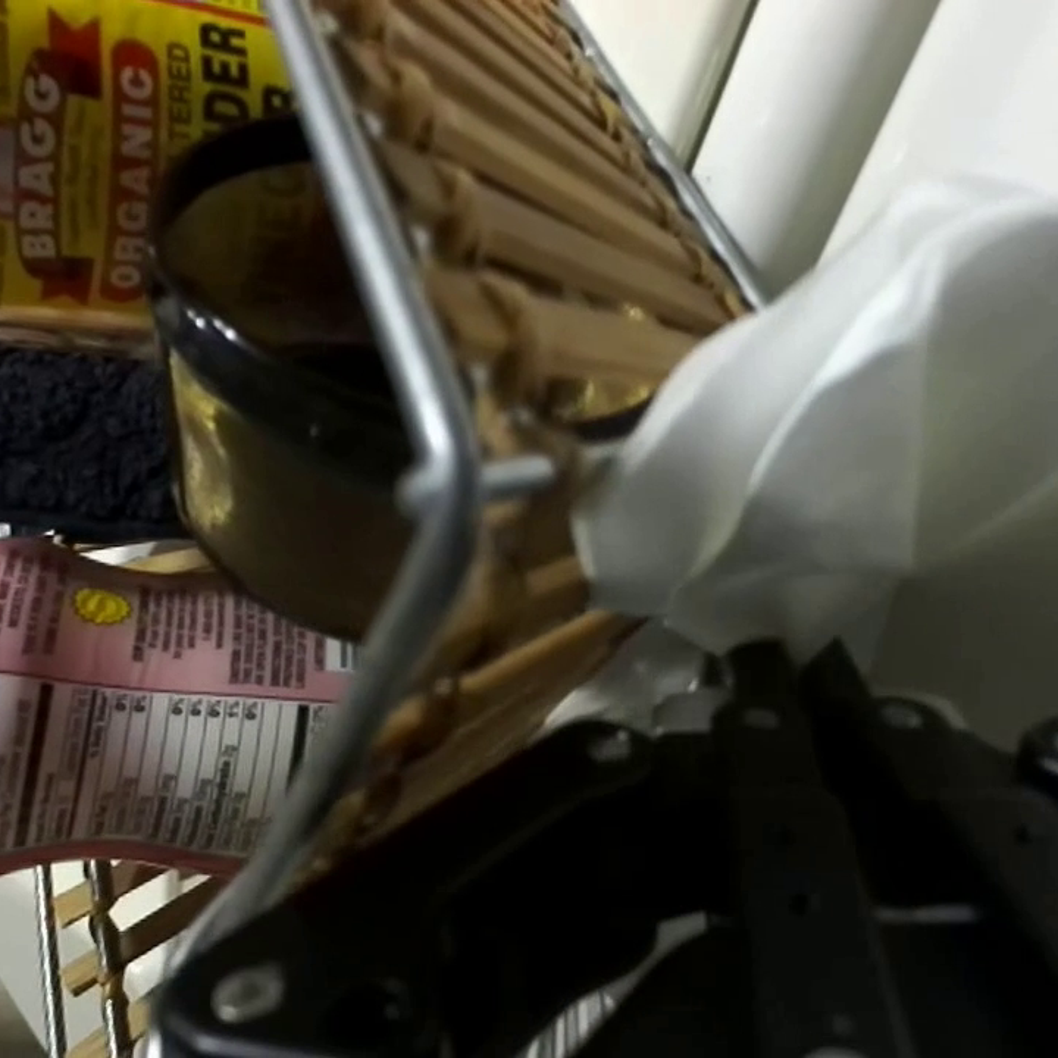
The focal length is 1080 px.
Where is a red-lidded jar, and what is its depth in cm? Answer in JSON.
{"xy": [68, 710], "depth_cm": 20.5}
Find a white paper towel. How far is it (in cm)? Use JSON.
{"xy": [864, 420], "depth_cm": 12.6}
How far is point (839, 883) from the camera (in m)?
0.09
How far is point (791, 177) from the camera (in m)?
0.19
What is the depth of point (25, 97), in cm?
17.9
